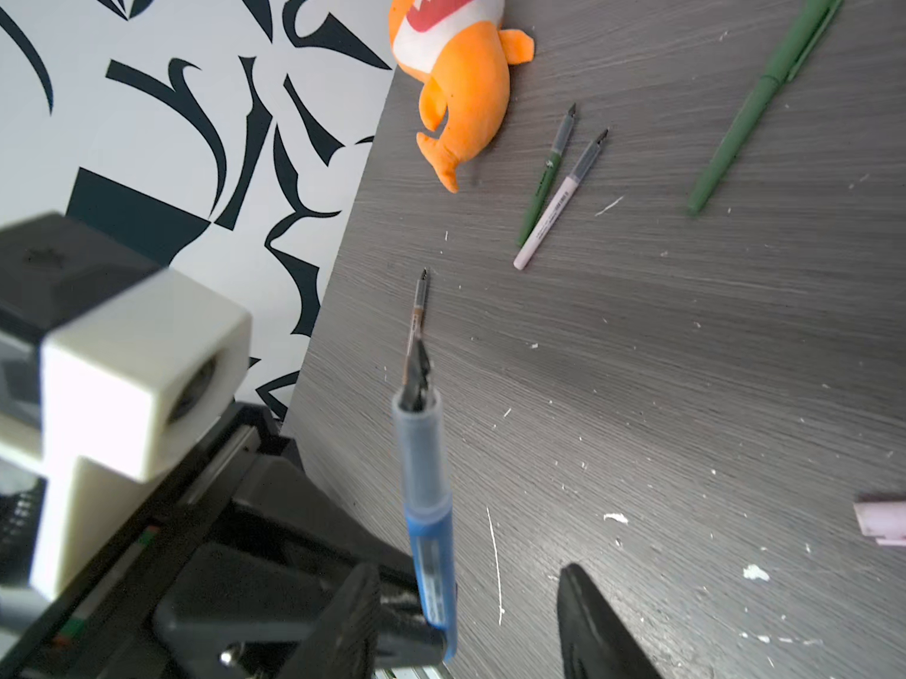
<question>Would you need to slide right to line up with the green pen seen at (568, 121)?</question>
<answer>yes</answer>
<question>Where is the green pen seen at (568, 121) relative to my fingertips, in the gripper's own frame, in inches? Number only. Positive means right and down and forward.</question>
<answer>(3.5, -4.0, 13.0)</answer>
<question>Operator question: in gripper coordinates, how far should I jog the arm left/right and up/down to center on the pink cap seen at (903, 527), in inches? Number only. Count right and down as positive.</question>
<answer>(7.4, 2.0)</answer>
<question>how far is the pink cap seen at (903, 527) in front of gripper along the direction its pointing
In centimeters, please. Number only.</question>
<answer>5.8</answer>
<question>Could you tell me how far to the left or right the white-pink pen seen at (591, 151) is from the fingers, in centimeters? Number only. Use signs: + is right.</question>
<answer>10.3</answer>
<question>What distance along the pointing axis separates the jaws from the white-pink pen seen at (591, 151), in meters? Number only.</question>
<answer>0.296</answer>
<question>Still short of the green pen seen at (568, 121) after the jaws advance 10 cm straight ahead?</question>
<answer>yes</answer>
